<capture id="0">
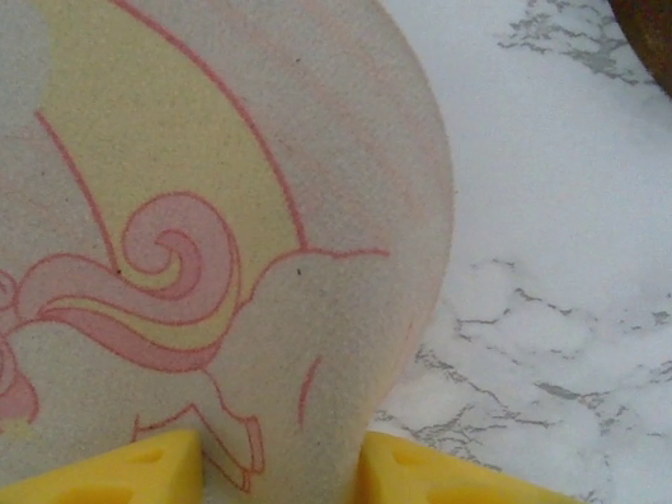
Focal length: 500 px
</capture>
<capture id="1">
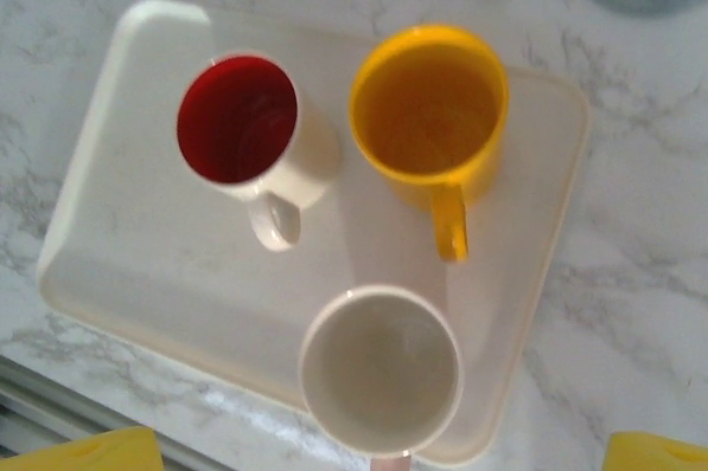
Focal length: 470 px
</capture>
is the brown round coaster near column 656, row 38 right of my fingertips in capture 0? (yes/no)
Yes
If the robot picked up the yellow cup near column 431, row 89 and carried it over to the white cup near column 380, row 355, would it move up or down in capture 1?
down
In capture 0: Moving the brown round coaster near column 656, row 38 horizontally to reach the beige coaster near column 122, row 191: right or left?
left
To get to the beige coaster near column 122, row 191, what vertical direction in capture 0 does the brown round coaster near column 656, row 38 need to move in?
down
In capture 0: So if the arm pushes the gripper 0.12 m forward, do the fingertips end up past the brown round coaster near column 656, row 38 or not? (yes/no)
Yes
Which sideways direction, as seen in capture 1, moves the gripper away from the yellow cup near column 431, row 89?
left
